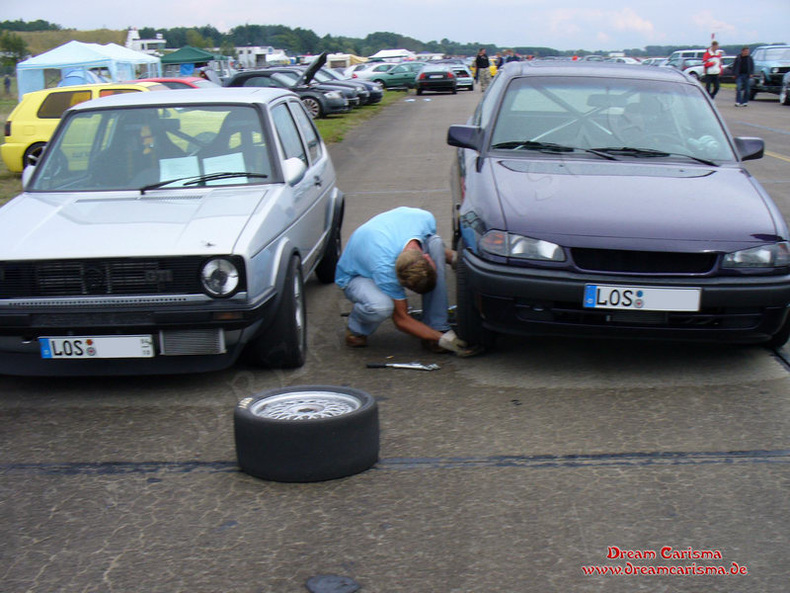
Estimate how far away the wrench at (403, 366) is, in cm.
624.8
